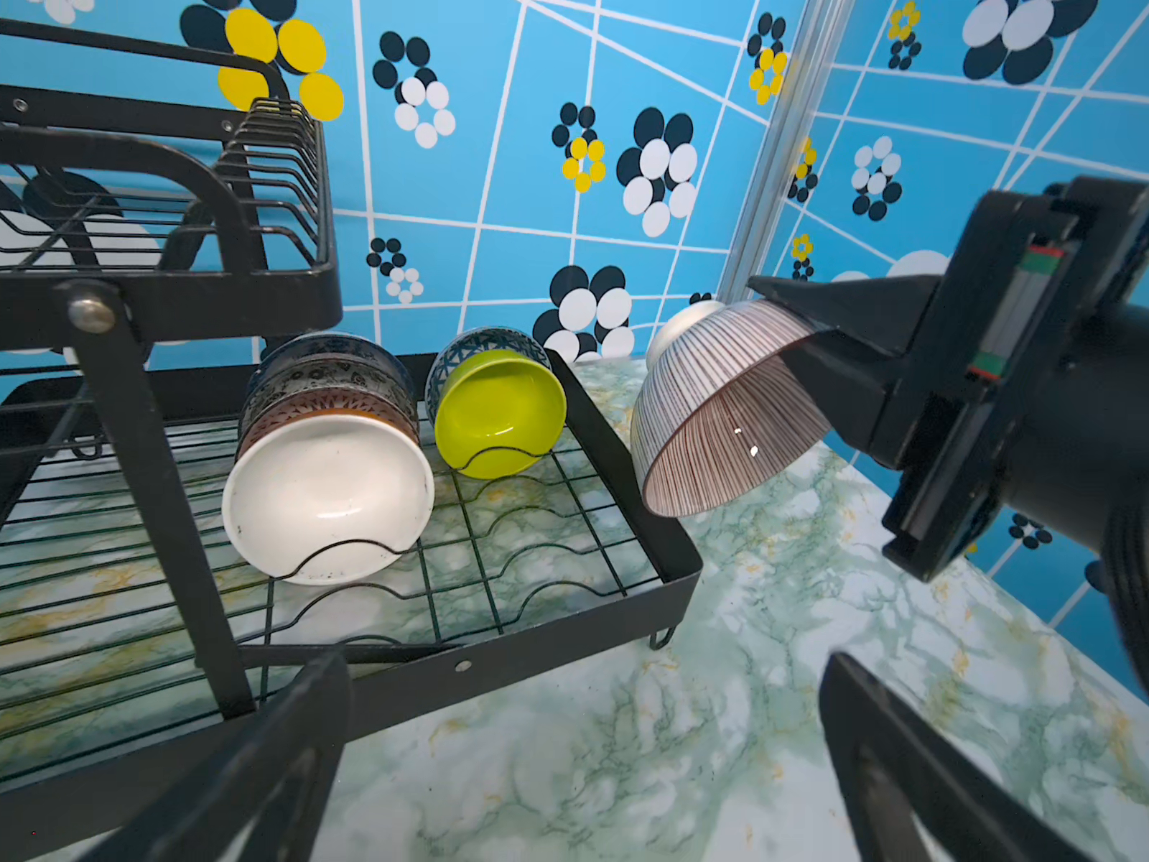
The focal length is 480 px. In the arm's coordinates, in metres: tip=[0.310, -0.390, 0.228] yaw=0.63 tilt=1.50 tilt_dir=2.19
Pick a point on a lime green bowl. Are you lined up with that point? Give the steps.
Lime green bowl: at (498, 417)
Where the gripper would land if lowered straight down: below the picture
Gap right in the picture ≈ -0.045 m
Gap up in the picture ≈ 0.320 m
Picture right, in the arm's axes = (cos(yaw), sin(yaw)) = (cos(0.63), sin(0.63)) = (0.808, 0.589)
Picture up, in the arm's axes = (-sin(yaw), cos(yaw)) = (-0.589, 0.808)
Move = gap right × picture right + gap up × picture up = -0.045 × (0.808, 0.589) + 0.320 × (-0.589, 0.808) = (-0.225, 0.232) m
Target = tip + move = (0.310, -0.390) + (-0.225, 0.232) = (0.085, -0.158) m
Length of the move = √((-0.225)² + 0.232²) = 0.323 m
Lined up (within 0.02 m)? 0.323 ≥ 0.02, so no
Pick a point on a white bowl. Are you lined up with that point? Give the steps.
White bowl: at (325, 493)
Where the gripper would land if lowered straight down: below the picture
Gap right in the picture ≈ -0.151 m
Gap up in the picture ≈ 0.207 m
Picture right, in the arm's axes = (cos(yaw), sin(yaw)) = (cos(0.63), sin(0.63)) = (0.808, 0.589)
Picture up, in the arm's axes = (-sin(yaw), cos(yaw)) = (-0.589, 0.808)
Move = gap right × picture right + gap up × picture up = -0.151 × (0.808, 0.589) + 0.207 × (-0.589, 0.808) = (-0.244, 0.078) m
Target = tip + move = (0.310, -0.390) + (-0.244, 0.078) = (0.066, -0.312) m
Length of the move = √((-0.244)² + 0.078²) = 0.256 m
Lined up (within 0.02 m)? 0.256 ≥ 0.02, so no
